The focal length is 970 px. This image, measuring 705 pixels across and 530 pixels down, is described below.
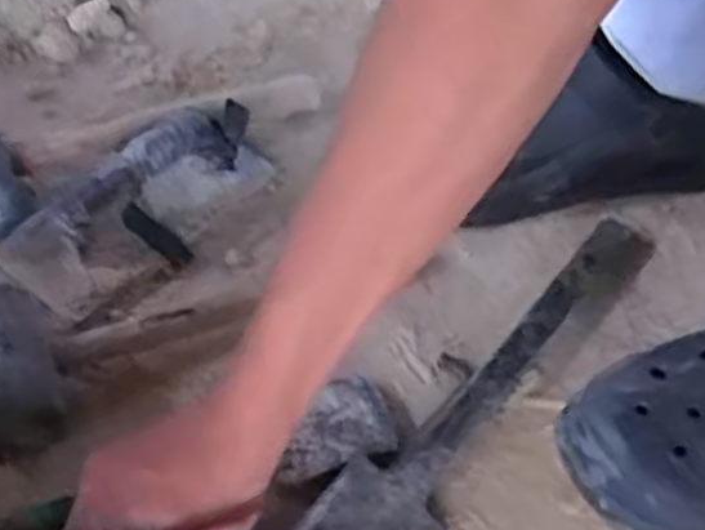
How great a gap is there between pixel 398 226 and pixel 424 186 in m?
0.020

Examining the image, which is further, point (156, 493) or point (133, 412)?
point (133, 412)

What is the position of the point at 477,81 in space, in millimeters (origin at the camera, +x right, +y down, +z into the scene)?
(48, -70, 374)

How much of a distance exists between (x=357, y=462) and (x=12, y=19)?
421 millimetres

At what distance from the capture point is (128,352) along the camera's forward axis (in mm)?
556

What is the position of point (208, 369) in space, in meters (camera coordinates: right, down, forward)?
(-0.085, 0.062, 0.572)

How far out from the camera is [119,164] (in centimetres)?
58.5

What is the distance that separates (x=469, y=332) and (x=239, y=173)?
19.4 centimetres

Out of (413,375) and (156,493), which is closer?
(156,493)

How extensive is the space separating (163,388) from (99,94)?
25.7 centimetres

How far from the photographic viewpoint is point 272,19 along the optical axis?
761 millimetres

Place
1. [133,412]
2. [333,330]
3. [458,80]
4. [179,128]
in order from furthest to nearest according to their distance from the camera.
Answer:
[179,128], [133,412], [333,330], [458,80]

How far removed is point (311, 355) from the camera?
0.419 metres

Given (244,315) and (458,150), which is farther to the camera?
(244,315)

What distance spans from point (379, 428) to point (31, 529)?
0.193 metres

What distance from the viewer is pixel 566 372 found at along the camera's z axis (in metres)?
0.579

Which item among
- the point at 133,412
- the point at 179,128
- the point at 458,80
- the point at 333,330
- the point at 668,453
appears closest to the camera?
the point at 458,80

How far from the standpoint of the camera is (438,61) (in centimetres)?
36.6

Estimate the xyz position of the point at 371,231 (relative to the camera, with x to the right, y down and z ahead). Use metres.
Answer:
(0.008, -0.014, 0.399)

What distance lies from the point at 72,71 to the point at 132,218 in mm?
167

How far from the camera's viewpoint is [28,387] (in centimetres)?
50.9

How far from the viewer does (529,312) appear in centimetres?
58.4

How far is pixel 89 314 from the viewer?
0.591m
